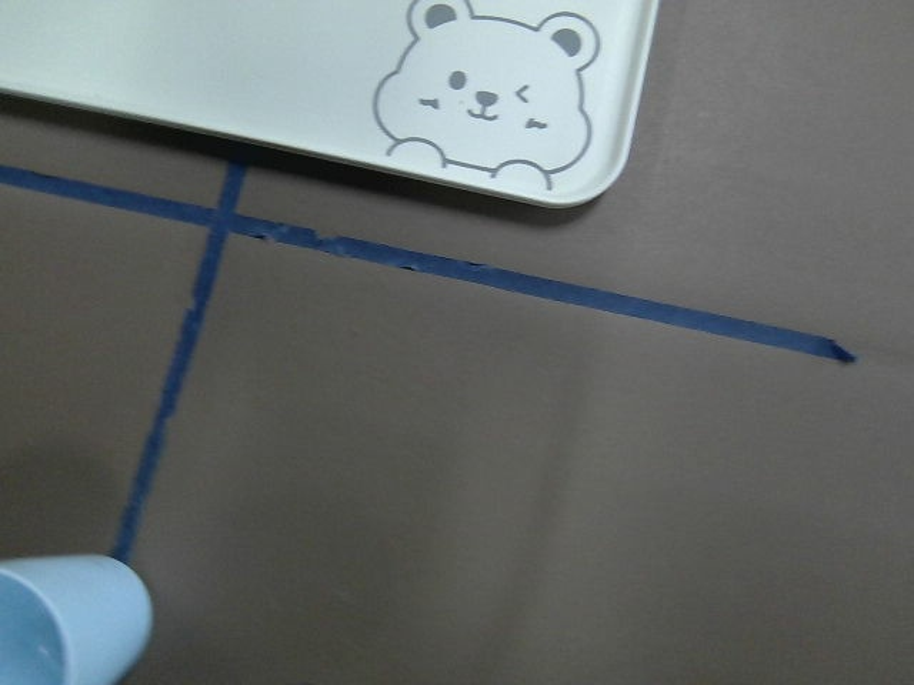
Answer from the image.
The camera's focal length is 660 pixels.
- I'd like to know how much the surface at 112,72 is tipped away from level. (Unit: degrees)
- approximately 2°
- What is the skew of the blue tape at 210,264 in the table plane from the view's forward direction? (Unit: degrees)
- approximately 15°
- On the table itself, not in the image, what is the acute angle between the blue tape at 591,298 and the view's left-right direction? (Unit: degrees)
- approximately 12°
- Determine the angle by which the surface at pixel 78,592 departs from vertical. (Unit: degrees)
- approximately 7°
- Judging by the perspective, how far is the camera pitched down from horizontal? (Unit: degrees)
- approximately 82°
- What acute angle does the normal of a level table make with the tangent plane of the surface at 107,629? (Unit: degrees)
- approximately 7°
